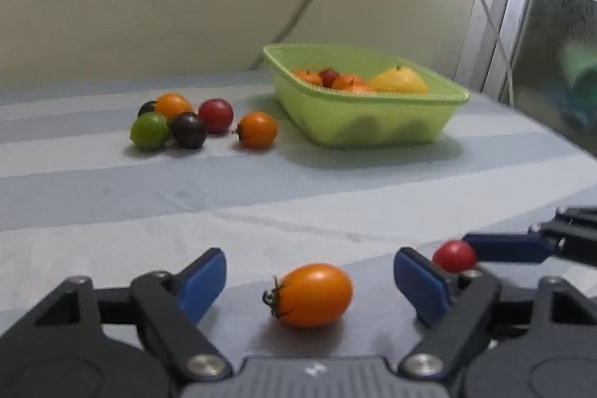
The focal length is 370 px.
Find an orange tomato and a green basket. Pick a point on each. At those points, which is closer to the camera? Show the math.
Orange tomato: pixel (312, 295), depth ≈ 14.6 cm
Green basket: pixel (366, 121), depth ≈ 29.3 cm
Depths: 14.6 < 29.3
Closer: orange tomato
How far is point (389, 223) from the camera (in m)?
0.23
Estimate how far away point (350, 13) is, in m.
0.54
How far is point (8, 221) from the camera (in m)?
0.17
